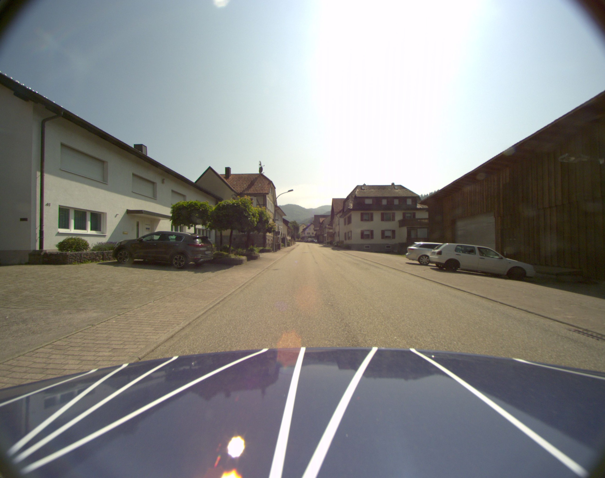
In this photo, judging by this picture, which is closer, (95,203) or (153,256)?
(153,256)

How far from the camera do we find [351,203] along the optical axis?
37.0 m

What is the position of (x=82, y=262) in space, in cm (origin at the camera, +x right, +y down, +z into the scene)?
(-955, 92, 917)

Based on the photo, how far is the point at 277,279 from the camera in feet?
30.4

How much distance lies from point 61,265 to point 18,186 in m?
3.61

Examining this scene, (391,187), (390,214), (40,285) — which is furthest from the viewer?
(391,187)

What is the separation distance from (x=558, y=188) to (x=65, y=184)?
23.1m

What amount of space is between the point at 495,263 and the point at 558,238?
12.0ft

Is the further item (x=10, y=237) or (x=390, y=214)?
(x=390, y=214)

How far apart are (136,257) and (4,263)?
4620mm

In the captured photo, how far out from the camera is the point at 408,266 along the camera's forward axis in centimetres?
1266

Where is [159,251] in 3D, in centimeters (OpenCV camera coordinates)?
(-645, 46, 949)

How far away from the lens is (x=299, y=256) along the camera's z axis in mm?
21130

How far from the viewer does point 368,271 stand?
1085cm

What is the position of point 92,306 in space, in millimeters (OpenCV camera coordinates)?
(-5202, 1591, 5220)

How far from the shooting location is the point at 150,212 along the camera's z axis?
1529 centimetres

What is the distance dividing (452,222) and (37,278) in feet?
88.9

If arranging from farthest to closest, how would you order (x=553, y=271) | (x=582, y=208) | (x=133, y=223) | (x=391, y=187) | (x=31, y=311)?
(x=391, y=187)
(x=133, y=223)
(x=553, y=271)
(x=582, y=208)
(x=31, y=311)

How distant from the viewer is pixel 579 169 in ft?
30.1

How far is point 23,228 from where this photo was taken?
8.55 metres

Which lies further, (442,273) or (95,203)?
(95,203)

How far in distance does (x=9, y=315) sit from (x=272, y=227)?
20.3 metres

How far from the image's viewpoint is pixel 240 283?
8.18 metres
